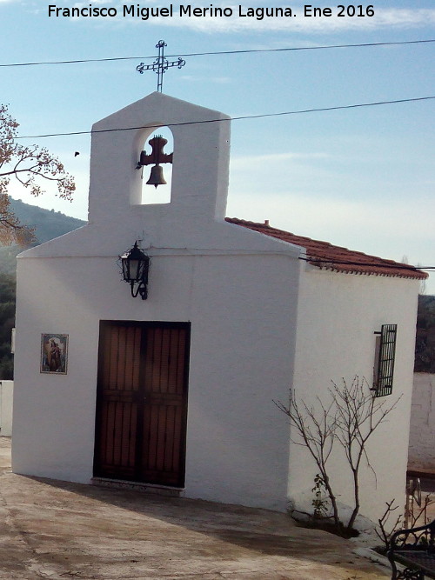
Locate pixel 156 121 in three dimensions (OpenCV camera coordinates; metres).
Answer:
(-0.79, -2.16, 9.97)

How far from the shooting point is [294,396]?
357 inches

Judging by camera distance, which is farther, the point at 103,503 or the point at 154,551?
the point at 103,503

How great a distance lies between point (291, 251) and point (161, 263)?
5.88 ft

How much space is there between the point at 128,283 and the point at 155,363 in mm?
1084

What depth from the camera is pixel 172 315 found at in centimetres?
973

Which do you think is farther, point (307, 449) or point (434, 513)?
point (434, 513)

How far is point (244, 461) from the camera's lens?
919 centimetres

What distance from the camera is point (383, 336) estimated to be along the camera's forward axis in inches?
454

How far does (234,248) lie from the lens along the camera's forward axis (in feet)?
30.8

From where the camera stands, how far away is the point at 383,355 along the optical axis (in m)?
11.5

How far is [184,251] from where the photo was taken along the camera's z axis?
9.70 meters

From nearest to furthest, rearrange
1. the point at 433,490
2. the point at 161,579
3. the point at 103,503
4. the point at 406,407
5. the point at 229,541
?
1. the point at 161,579
2. the point at 229,541
3. the point at 103,503
4. the point at 406,407
5. the point at 433,490

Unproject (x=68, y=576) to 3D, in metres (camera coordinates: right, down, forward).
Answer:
(-1.15, 2.22, 6.01)

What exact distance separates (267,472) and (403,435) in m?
4.48

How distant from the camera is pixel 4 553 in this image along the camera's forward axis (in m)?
6.59

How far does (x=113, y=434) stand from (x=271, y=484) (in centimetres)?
229

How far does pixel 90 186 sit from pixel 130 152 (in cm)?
76

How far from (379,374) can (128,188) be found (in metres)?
4.59

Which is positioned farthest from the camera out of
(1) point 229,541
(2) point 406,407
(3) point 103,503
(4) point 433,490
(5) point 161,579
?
(4) point 433,490

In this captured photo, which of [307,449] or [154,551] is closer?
[154,551]

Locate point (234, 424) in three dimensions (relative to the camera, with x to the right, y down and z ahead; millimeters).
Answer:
(203, 1614, 9305)

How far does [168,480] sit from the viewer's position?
9703mm
